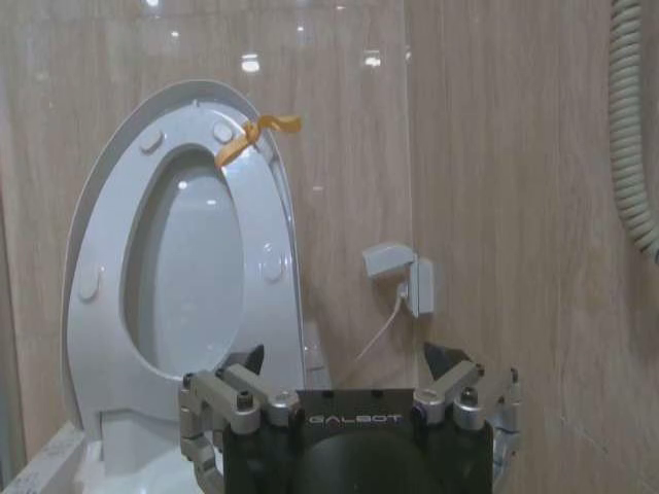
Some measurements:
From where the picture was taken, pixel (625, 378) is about 11 in away.
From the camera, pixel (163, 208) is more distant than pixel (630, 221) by 12 in.
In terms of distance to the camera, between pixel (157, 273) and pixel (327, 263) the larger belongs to pixel (327, 263).
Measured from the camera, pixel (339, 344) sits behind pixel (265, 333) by 13 in.
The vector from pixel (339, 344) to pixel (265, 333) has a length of 14 in.
